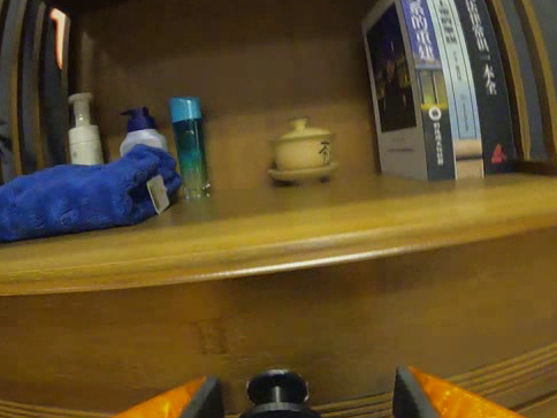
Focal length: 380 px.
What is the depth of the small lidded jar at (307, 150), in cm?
46.4
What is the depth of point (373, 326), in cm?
18.2
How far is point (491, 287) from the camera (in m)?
0.186
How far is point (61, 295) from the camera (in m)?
0.167
